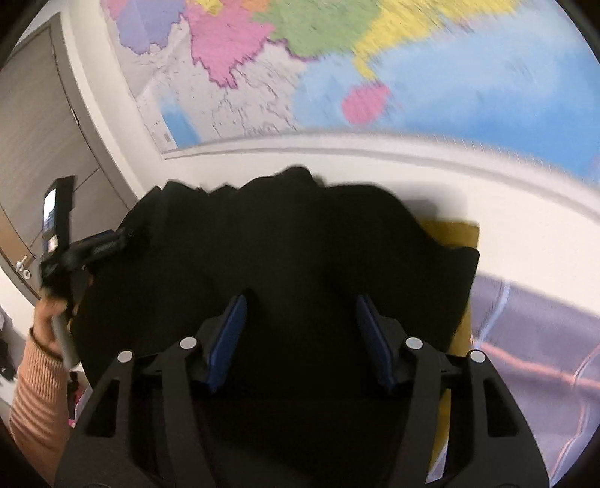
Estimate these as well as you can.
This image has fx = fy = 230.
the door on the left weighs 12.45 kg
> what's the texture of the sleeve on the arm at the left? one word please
ribbed
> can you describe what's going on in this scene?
a black gripper with blue pads on its fingers is in front of a large piece of black fabric that fills the middle of the view. on the left, a hand in a pinkish sleeve is holding another black device near the fabric. behind it all there's a white wall with a colourful map, and a grey door off to the left.
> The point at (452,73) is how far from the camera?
about 76 mm
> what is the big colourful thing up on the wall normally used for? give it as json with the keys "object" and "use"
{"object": "map", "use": "showing where places are"}
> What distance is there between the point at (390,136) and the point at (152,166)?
about 695 mm
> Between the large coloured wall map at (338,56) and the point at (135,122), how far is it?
about 577 mm
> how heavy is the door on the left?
the door on the left weighs 12.45 kg.
